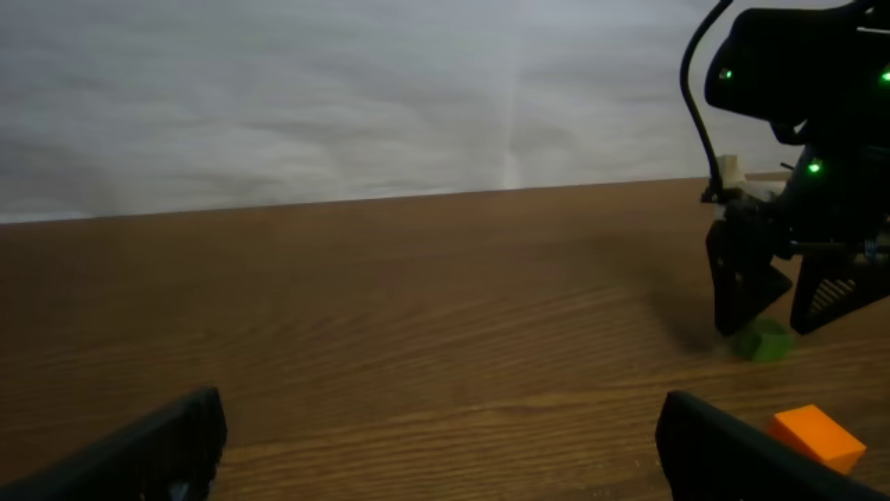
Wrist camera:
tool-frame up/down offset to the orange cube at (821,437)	down by 103 mm
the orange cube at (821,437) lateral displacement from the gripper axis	right by 185 mm
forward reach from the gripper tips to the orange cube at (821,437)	89 mm
